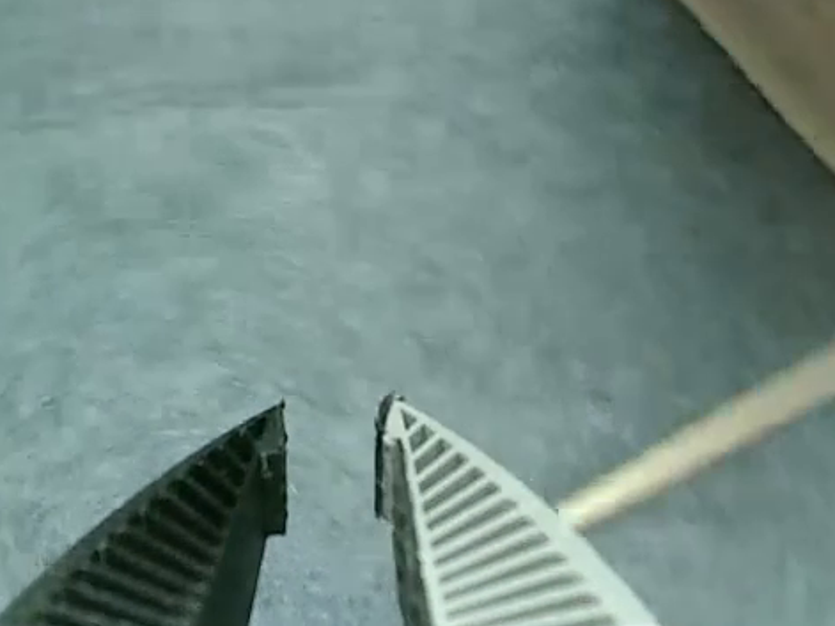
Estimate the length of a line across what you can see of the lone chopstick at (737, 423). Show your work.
Actual size ≈ 1.2 cm
Endpoints: (726, 403), (748, 443)
Apparent size = sqrt((748 - 726)^2 + (443 - 403)^2) = 46 px
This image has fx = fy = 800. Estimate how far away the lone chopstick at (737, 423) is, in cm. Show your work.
Distance from the camera = focal length * actual size / apparent size = 800 * 1.2 / 46 = 20.9 cm
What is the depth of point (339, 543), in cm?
24.0
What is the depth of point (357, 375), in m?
0.24
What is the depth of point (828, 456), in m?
0.20
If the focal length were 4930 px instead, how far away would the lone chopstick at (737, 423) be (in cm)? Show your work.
Distance from the camera = focal length * actual size / apparent size = 4930 * 1.2 / 46 = 128.6 cm
